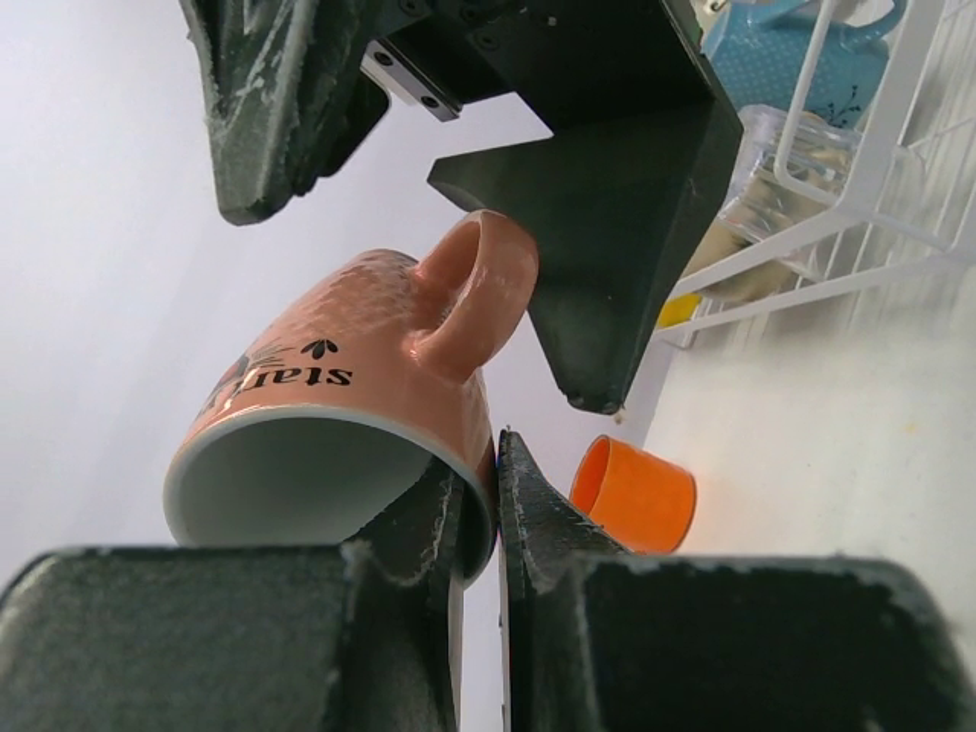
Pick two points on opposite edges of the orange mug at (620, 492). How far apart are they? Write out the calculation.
Real span: about 11.3 cm
Endpoints: (577, 473), (690, 524)
Span in pixels = sqrt((690 - 577)^2 + (524 - 473)^2) = 124 px
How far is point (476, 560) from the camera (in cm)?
12.5
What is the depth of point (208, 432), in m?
0.110
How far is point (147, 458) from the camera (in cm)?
63.7
